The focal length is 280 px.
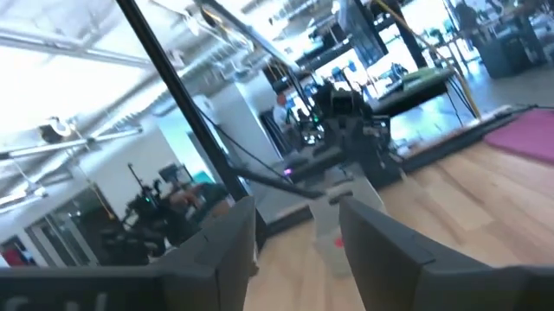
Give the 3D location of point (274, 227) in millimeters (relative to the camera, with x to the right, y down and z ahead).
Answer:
(-2, 208, 823)

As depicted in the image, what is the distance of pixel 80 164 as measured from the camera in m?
4.86

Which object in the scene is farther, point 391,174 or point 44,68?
point 44,68

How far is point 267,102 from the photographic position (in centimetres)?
509.1

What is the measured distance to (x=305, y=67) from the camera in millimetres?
4875

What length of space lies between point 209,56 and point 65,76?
214.1cm

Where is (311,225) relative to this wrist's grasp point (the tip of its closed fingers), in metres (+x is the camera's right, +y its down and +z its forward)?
(0.085, 0.164, 0.640)

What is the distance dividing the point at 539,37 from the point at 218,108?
15.791 feet

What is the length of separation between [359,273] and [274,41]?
520.1cm

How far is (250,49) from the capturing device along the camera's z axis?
16.517ft

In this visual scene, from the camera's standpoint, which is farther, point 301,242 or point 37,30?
point 37,30

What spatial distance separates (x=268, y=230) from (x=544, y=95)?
132.90 inches

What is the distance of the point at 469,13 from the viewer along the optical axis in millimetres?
4066

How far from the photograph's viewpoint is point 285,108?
4.96 meters

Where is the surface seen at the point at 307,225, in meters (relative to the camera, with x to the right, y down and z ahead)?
(0.087, 0.186, 0.754)

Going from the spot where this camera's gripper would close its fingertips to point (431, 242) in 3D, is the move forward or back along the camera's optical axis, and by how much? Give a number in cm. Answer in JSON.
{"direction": "back", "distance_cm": 4.0}

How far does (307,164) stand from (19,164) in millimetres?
5073

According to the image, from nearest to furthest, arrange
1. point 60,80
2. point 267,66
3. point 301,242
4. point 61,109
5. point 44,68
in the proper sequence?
point 301,242
point 44,68
point 60,80
point 61,109
point 267,66

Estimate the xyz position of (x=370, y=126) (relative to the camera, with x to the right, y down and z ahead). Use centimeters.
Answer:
(19.7, -6.3, 57.7)

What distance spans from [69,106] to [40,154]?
0.99 m

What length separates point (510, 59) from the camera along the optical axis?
3803 mm

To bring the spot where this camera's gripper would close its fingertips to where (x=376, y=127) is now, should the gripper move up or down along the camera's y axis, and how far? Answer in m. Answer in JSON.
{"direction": "up", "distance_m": 0.079}

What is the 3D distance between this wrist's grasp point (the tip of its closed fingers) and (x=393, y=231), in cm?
4.0

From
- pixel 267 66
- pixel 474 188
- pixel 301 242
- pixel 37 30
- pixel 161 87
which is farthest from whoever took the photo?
pixel 267 66

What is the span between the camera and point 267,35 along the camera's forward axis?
4.79m

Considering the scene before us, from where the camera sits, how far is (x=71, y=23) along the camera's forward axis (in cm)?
290.8

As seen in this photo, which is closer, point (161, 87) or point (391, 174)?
point (391, 174)
